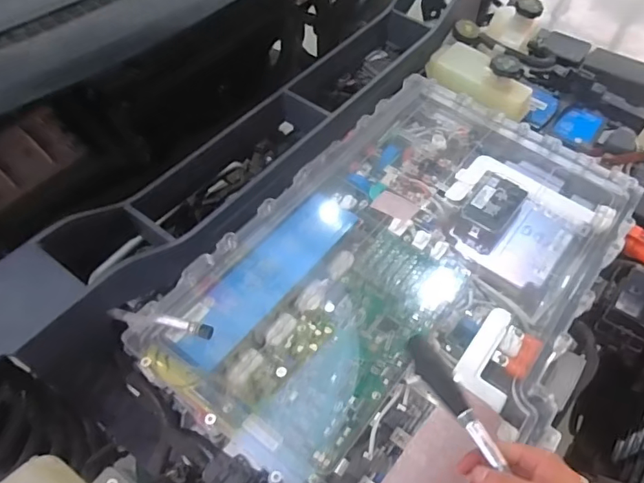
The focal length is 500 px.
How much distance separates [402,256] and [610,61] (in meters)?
0.715

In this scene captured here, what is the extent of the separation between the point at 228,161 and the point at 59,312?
371 millimetres

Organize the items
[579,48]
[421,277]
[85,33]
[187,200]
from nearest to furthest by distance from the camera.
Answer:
[85,33], [421,277], [187,200], [579,48]

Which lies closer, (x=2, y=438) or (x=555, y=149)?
(x=2, y=438)

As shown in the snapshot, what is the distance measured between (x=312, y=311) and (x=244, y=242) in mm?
140

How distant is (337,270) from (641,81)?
765 mm

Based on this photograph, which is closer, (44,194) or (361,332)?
(361,332)

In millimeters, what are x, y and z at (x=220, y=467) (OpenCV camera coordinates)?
(-110, 247, 537)

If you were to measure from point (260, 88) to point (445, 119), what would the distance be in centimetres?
35.1

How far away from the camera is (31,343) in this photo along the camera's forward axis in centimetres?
51.0

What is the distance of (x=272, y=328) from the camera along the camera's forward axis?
0.660 meters

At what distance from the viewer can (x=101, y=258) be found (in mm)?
670

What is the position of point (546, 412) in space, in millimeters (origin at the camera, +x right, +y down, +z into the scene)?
(261, 199, 552)

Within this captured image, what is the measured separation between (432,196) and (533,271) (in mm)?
188

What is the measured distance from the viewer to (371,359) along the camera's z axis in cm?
60.0

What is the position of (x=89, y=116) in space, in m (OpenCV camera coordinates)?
(-0.332, -0.177, 0.748)

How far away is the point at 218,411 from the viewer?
561 millimetres

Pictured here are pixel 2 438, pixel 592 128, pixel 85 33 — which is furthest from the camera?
pixel 592 128

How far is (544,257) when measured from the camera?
29.01 inches

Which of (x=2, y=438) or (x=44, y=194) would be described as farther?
(x=44, y=194)

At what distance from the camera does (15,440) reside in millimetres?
538

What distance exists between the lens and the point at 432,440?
545 mm

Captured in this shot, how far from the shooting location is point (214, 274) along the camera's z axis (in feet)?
2.177
